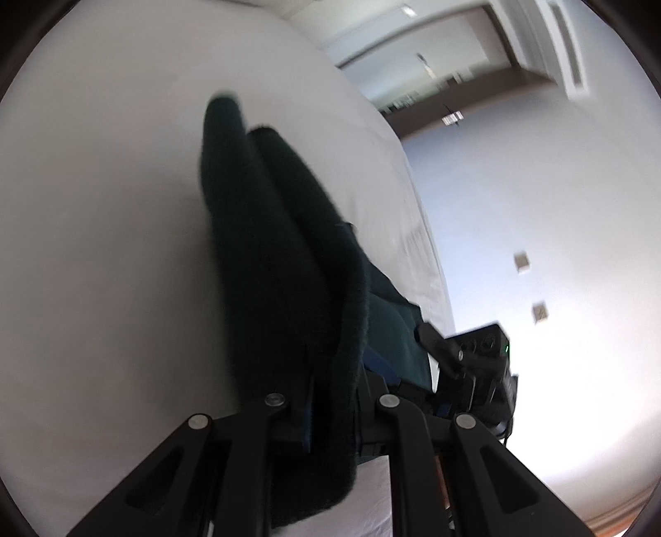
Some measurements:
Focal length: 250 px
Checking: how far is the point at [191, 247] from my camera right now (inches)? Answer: I'd say 7.2 in.
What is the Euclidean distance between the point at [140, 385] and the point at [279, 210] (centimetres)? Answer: Looks like 14.7 cm.
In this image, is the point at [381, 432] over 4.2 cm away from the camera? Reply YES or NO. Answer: YES
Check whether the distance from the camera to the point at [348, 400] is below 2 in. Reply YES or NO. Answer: NO
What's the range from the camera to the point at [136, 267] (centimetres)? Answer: The camera is 14.6 cm from the point at [136, 267].
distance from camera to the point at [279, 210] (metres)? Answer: It's 0.103 m away.
